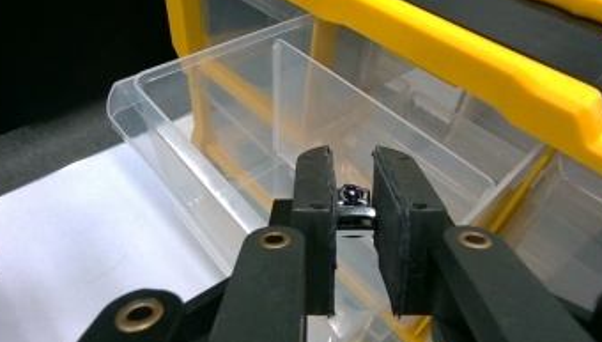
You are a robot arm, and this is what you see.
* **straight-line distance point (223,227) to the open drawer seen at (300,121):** 0.098 m.
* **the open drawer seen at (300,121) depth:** 0.194 m.
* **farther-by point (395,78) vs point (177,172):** 0.066 m.
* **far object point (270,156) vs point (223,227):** Point (270,156).
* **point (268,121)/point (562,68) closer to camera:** Point (562,68).
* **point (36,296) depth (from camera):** 0.385 m.
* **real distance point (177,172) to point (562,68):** 0.135 m.
